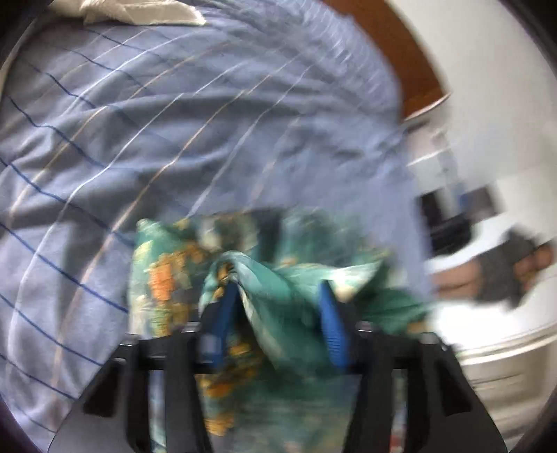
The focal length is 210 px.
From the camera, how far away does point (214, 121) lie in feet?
0.664

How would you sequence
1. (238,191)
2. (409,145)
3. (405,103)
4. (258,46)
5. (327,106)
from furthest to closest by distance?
(409,145)
(405,103)
(327,106)
(258,46)
(238,191)

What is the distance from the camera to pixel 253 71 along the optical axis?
267mm

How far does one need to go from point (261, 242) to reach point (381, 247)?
1.177 ft

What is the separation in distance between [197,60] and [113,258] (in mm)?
247

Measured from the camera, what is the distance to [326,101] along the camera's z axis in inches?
17.19

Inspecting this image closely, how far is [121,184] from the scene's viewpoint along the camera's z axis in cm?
13.1

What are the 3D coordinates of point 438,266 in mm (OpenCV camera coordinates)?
(1720, 386, 1761)

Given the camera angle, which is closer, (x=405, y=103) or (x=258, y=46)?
(x=258, y=46)

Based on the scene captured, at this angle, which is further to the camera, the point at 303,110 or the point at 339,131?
the point at 339,131

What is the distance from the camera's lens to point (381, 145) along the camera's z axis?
669mm

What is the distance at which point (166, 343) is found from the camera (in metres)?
0.067

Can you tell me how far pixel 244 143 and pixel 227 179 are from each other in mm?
57

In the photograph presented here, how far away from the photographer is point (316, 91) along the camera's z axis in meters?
0.419

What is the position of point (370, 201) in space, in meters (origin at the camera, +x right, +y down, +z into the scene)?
(0.215, -0.066, 0.451)

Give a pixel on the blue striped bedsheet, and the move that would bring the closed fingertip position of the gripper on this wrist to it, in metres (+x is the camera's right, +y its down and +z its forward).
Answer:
(104, 146), offset (-0.139, -0.103, -0.007)

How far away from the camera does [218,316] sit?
0.267 feet
